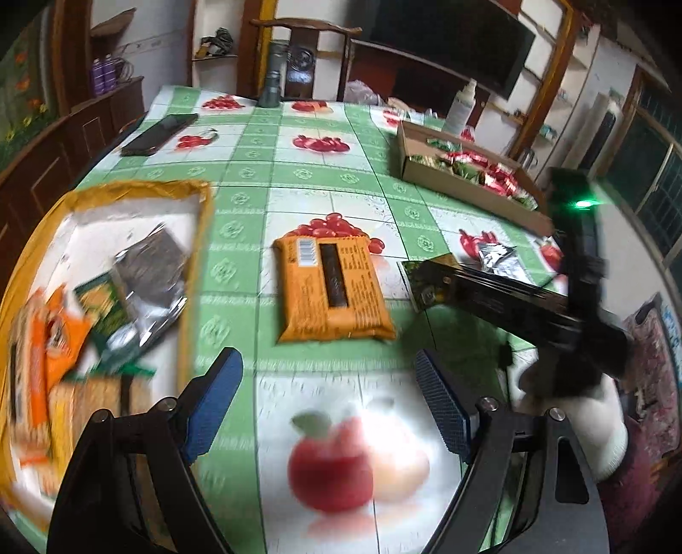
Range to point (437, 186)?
328 mm from the camera.
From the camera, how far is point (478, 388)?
172 mm.
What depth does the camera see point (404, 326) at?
Depth: 197 mm.
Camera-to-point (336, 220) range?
255 mm or so.
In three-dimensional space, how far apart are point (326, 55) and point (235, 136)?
About 1298 mm.
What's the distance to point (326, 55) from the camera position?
Around 1093 mm.
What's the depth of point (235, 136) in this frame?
Roughly 347 mm from the viewpoint.
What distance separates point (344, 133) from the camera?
About 412 mm.
